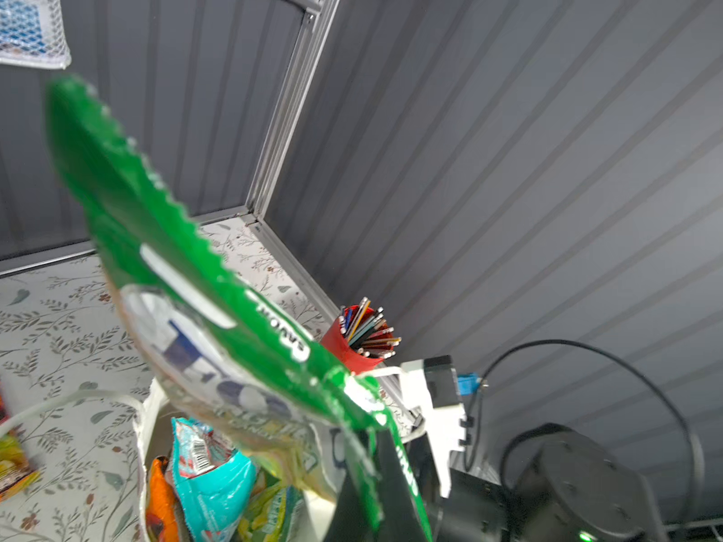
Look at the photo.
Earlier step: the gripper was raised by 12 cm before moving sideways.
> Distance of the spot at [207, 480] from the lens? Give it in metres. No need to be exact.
0.29 m
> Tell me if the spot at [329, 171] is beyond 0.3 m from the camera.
yes
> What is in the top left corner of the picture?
A white basket with holes
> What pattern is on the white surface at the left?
Leafy sprigs
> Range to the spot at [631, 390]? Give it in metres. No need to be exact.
0.46 m
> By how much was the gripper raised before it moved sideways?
12 cm
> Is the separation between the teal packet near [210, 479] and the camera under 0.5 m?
yes
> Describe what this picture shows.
A gripper holds a green packet over a container of colourful packets, with a red cup of pencils and a black robot arm nearby against grey ribbed walls.
